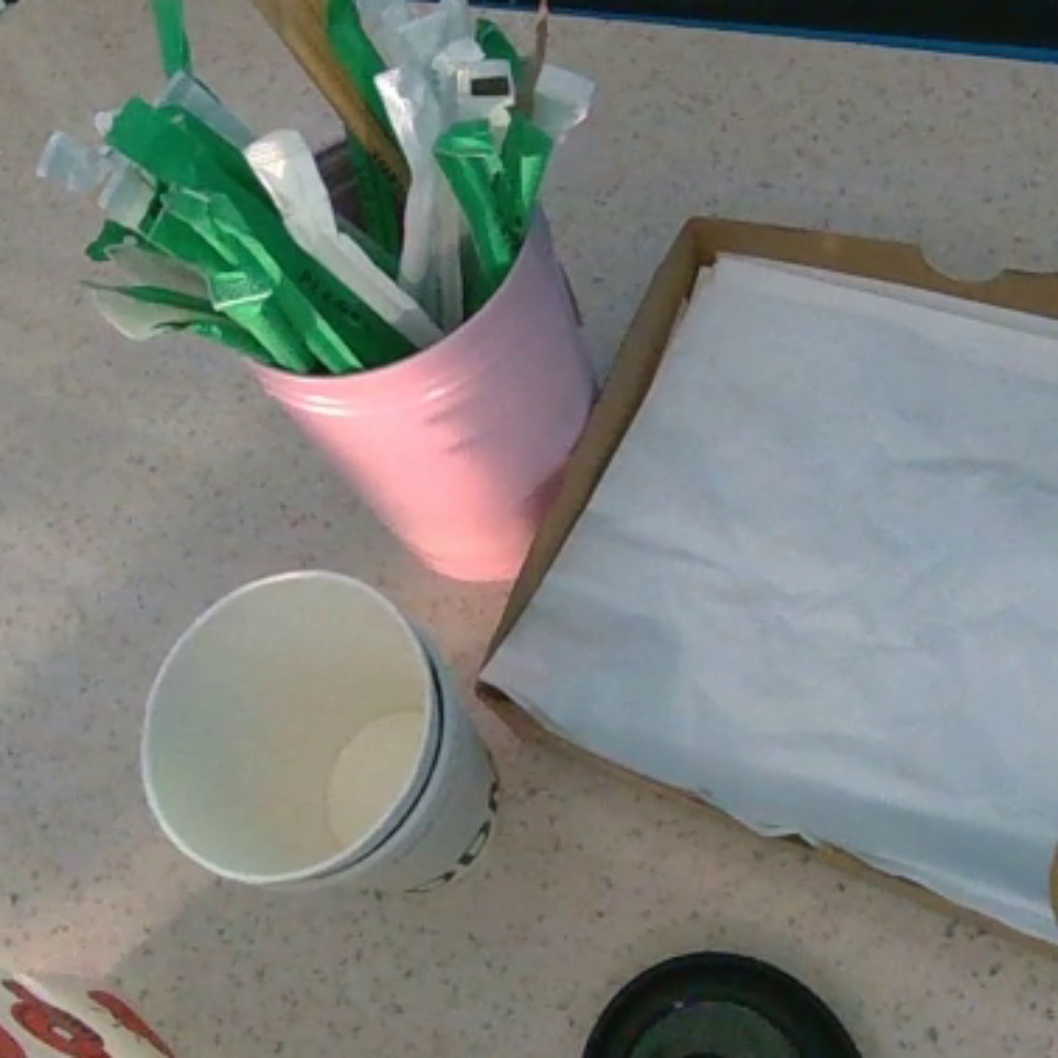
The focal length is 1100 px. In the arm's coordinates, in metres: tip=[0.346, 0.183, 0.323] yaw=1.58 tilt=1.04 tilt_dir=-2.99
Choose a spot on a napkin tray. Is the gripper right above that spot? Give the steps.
Napkin tray: at (935, 565)
Spot straight below the gripper: (739, 1043)
Gap right in the picture ≈ 0.085 m
Gap up in the picture ≈ 0.142 m
Picture right, in the arm's axes = (cos(yaw), sin(yaw)) = (cos(1.58), sin(1.58)) = (-0.009, 1.000)
Picture up, in the arm's axes = (-sin(yaw), cos(yaw)) = (-1.000, -0.009)
Move = gap right · picture right + gap up · picture up = 0.085 · (-0.009, 1.000) + 0.142 · (-1.000, -0.009) = (-0.143, 0.084) m
New position = tip + move = (0.346, 0.183) + (-0.143, 0.084) = (0.203, 0.267) m
Length of the move = √((-0.143)² + 0.084²) = 0.166 m
Lined up (within 0.02 m)? 0.166 ≥ 0.02, so no
